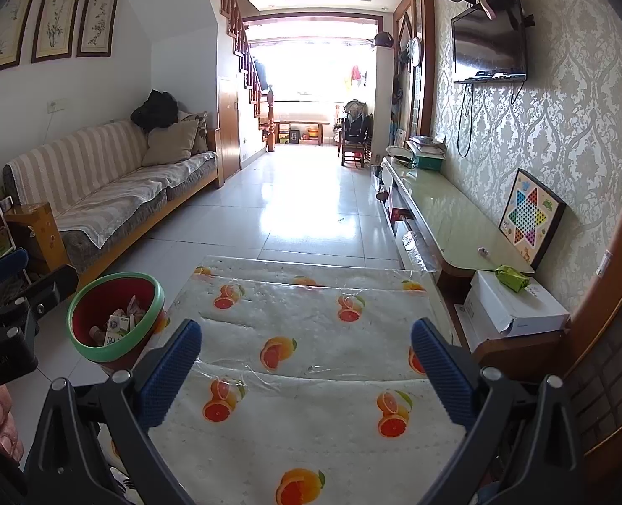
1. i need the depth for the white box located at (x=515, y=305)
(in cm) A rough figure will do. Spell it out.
Fifty-one centimetres
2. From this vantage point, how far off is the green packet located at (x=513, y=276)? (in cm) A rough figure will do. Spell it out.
Fifty-eight centimetres
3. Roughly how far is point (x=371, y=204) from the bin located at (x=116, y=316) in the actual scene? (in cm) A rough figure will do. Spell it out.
Two hundred one centimetres
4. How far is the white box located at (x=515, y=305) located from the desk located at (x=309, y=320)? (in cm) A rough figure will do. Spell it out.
Fifty-four centimetres
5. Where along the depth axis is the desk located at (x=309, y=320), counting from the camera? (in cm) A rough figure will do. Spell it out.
Forty-six centimetres
